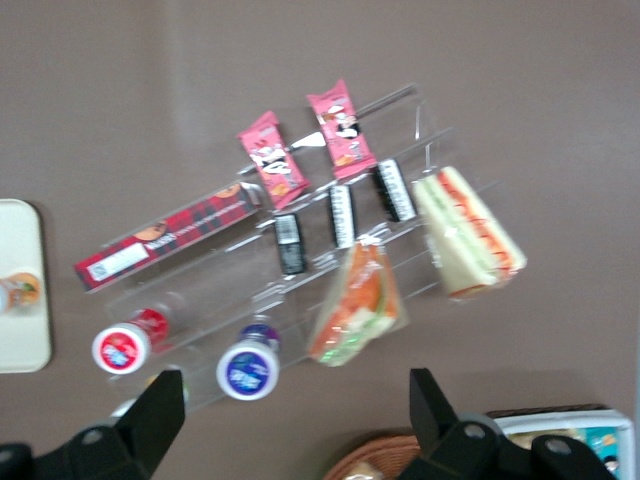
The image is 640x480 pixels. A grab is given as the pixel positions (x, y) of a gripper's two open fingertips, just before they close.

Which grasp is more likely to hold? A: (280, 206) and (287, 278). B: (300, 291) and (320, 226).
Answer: A

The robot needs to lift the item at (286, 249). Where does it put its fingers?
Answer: [[270, 245], [312, 237]]

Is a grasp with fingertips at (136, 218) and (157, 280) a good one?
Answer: Yes

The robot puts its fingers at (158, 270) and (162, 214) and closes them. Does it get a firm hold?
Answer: Yes

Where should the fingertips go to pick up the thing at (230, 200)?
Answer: [[161, 215], [183, 258]]

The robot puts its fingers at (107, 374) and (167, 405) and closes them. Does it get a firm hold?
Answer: No

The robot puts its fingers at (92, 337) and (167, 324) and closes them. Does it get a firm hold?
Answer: Yes

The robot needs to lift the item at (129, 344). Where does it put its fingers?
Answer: [[111, 316], [152, 367]]

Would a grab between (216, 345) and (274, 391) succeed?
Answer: Yes

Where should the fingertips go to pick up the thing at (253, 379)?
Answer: [[216, 347], [288, 373]]

